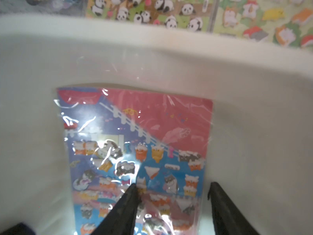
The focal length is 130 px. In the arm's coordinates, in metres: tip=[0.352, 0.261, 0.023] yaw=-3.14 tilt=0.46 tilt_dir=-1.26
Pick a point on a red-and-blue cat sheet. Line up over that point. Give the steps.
Red-and-blue cat sheet: pixel (137, 132)
Spot straight below the gripper: (176, 186)
Gap right in the image ~ -0.028 m
Gap up in the image ~ 0.039 m
Image right, in the arm's axes = (cos(yaw), sin(yaw)) = (cos(-3.14), sin(-3.14)) = (-1.000, -0.002)
Image up, in the arm's axes = (-sin(yaw), cos(yaw)) = (0.002, -1.000)
Move = gap right * image right + gap up * image up = -0.028 * (-1.000, -0.002) + 0.039 * (0.002, -1.000) = (0.028, -0.039) m
Target = tip + move = (0.352, 0.261) + (0.028, -0.039) = (0.380, 0.222) m
Distance to move = sqrt(0.028**2 + (-0.039)**2) = 0.048 m
Lined up before the move (within 0.02 m)? 0.048 >= 0.02, so no
